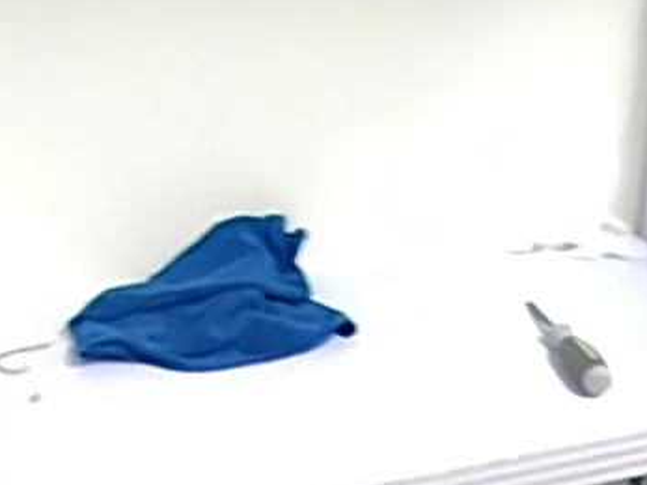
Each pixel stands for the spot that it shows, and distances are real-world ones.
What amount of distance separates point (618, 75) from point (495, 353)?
37.6 cm

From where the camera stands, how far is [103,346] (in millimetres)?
1037

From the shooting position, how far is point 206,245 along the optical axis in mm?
1188

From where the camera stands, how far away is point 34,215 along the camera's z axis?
1.194 m

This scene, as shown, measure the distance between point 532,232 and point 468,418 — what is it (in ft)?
0.744

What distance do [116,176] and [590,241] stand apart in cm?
53.5

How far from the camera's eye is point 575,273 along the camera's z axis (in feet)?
4.072

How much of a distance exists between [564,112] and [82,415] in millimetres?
535

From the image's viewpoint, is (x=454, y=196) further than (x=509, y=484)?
Yes

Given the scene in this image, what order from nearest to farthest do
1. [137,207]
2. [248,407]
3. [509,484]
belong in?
[509,484]
[248,407]
[137,207]

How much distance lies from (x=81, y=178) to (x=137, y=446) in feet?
0.913

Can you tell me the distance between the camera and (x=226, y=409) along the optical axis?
1064mm

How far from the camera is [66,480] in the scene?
1.064m

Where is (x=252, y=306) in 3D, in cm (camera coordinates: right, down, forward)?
(-6.5, 6.0, 105.8)

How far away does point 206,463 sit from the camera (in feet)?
3.594

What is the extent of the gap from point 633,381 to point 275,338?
1.409 feet

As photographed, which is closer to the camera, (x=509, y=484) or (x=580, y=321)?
(x=509, y=484)

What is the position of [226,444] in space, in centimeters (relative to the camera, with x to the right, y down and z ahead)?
(-9.2, 19.6, 109.6)

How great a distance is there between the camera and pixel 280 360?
1040mm

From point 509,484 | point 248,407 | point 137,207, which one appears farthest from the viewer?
point 137,207

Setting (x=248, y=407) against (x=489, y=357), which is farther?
(x=489, y=357)

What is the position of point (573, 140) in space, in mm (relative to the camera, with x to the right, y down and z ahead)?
(260, -106, 1135)

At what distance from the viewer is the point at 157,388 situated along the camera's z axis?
1.034 metres
